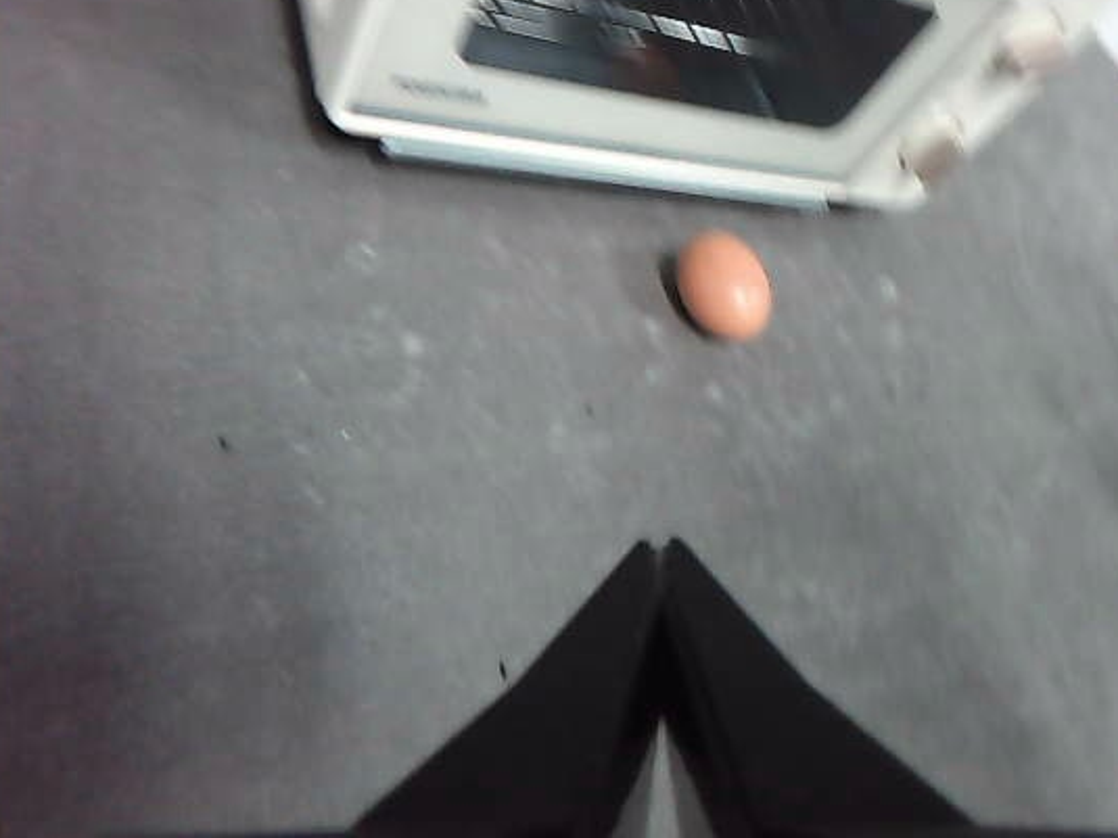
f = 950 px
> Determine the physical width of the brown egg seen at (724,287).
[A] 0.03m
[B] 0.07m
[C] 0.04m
C
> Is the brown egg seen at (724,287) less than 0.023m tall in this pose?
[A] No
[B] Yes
A
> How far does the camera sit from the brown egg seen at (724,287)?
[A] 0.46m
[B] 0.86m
A
